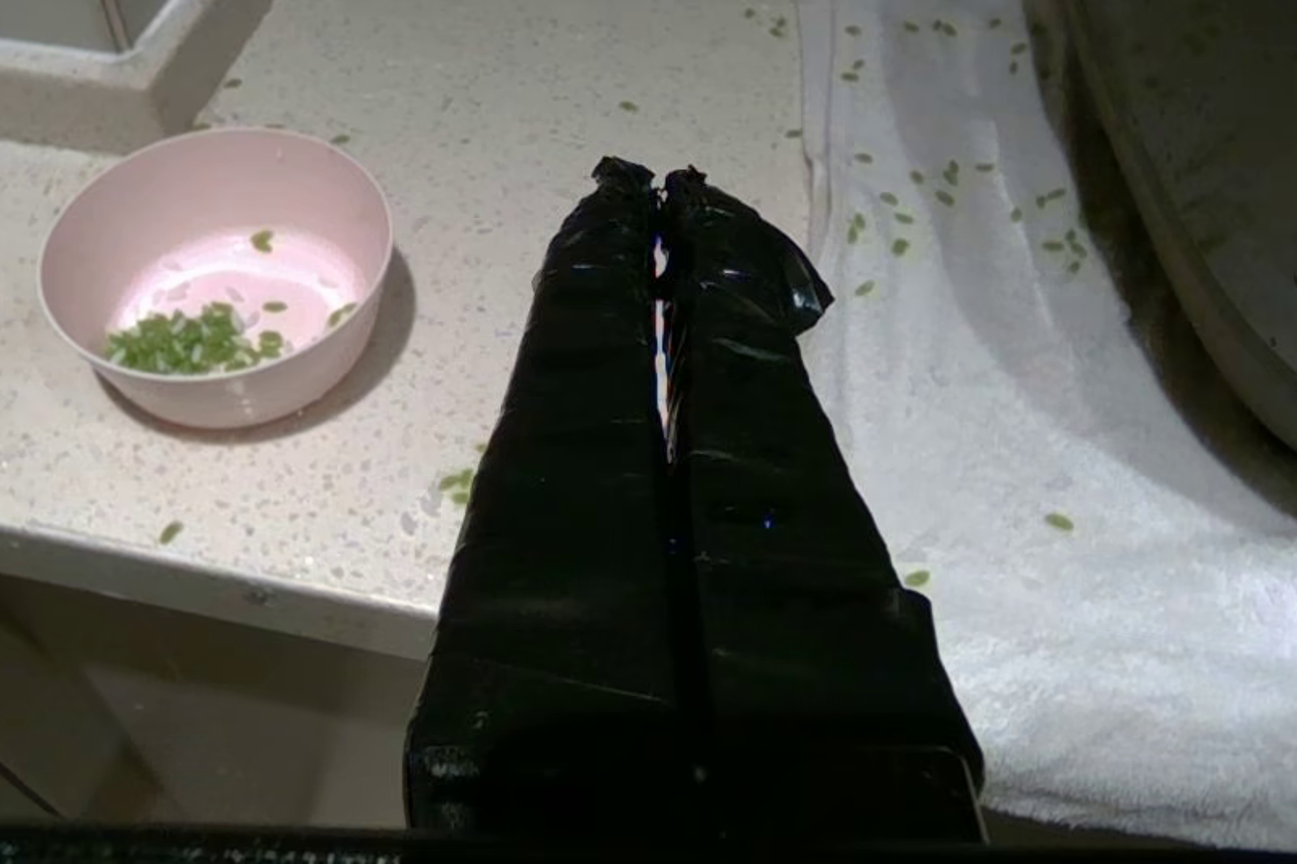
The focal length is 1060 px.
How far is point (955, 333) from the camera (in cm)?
39.4
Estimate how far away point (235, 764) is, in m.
0.54
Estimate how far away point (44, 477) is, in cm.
34.9
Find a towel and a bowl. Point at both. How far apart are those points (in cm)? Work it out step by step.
Towel: pixel (1259, 651), depth ≈ 31.3 cm
Bowl: pixel (239, 215), depth ≈ 41.4 cm
Difference across the image ≈ 36.1 cm
Depth difference = 41.4 − 31.3 = 10.1 cm
Distance = √(difference across the image² + depth difference²) = √(36.1² + 10.1²) = 37.5 cm
